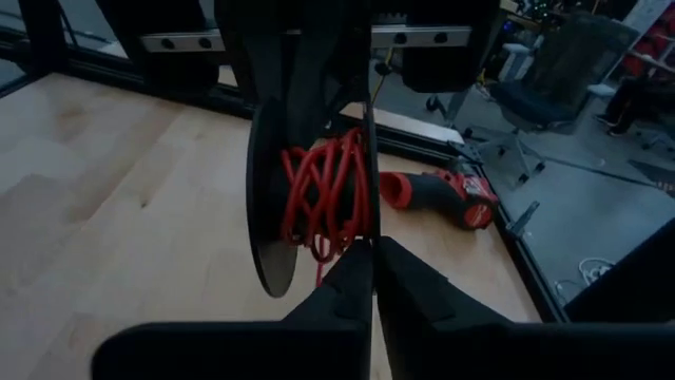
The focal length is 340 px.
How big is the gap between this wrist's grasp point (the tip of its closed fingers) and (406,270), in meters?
0.033

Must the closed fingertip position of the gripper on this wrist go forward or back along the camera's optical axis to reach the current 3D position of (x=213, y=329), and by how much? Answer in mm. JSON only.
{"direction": "back", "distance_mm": 75}

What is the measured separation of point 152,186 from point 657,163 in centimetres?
491.5

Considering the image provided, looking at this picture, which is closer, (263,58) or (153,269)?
(263,58)

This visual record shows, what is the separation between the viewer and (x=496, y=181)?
2441 mm

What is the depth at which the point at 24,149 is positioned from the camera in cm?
38.7

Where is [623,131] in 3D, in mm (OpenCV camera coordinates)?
(3246, -688, 3874)

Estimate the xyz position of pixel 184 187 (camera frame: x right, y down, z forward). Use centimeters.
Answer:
(-18.9, -0.5, 41.1)

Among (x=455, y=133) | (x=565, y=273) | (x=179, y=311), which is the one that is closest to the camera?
(x=179, y=311)

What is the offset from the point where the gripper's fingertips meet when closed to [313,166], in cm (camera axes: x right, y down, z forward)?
(-2.0, -2.7, 0.5)

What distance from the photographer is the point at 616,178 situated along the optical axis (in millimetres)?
3104

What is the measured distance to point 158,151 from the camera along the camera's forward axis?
0.449m

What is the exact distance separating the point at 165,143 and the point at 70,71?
0.737 ft

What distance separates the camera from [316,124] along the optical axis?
138mm

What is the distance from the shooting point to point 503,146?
106.86 inches

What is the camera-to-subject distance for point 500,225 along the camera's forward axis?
20.53 inches

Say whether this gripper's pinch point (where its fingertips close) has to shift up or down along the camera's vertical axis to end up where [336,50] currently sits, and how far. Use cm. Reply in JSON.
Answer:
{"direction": "up", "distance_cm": 8.0}

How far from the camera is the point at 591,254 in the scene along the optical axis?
204.6cm

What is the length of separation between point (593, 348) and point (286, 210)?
0.092 m

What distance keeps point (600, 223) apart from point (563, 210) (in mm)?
277

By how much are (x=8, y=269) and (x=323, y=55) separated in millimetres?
328

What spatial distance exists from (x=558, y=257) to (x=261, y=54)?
2239 millimetres

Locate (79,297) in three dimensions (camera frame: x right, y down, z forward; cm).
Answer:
(-21.7, 8.8, 28.1)

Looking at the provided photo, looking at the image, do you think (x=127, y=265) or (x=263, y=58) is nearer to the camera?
(x=263, y=58)

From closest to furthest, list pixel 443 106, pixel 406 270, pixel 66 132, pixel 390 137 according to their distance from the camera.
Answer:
pixel 406 270
pixel 66 132
pixel 390 137
pixel 443 106

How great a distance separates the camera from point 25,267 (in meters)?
0.287
